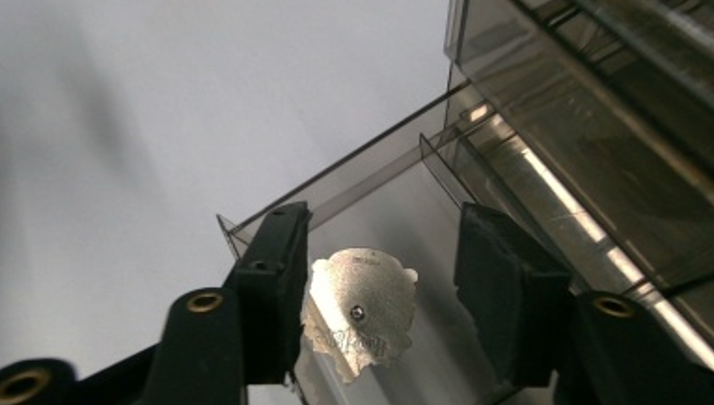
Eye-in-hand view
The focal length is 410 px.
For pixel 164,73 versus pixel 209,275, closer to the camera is pixel 209,275.
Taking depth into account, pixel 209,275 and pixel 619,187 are 0.149 m apart.
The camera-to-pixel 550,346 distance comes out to 0.068 m.
